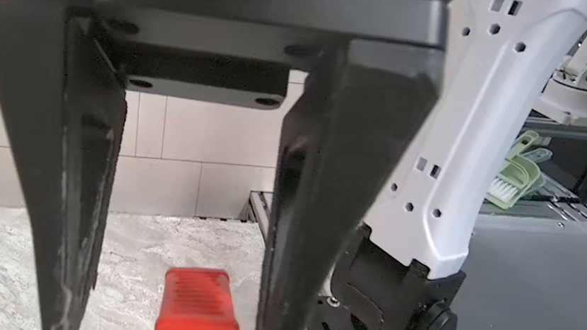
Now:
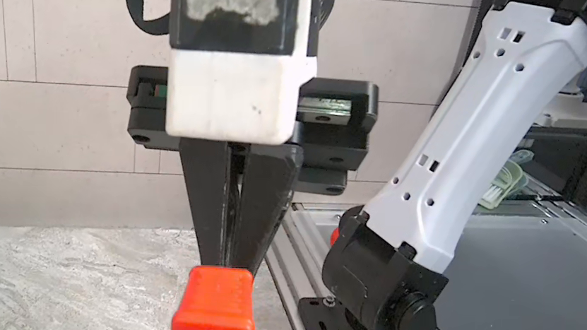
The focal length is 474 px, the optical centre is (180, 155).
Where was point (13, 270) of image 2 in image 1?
[5, 254]
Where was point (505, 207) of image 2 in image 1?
[520, 207]
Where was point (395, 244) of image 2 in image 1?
moved
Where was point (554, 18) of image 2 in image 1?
moved
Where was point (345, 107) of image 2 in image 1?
moved
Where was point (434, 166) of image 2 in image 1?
moved
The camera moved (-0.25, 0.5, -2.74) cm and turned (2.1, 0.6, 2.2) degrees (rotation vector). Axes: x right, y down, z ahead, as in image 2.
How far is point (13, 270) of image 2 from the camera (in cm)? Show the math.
In image 1: (5, 254)
Lens distortion: small, but non-square pixels can throw off triangulation
Estimated depth ≈ 56.5 cm
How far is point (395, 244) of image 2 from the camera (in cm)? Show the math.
In image 1: it moved, so can't triangulate
Estimated depth ≈ 37.1 cm
